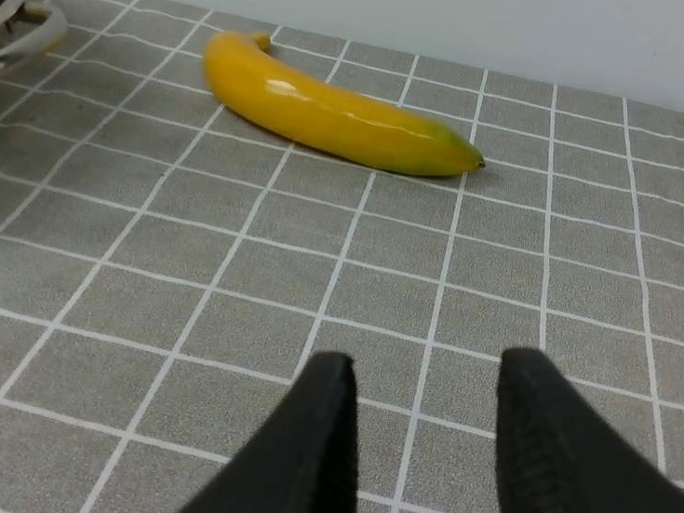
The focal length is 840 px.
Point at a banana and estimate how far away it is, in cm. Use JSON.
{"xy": [348, 125], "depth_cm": 46.0}
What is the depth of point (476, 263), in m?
0.416
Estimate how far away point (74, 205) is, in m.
0.409
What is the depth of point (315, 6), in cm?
60.5
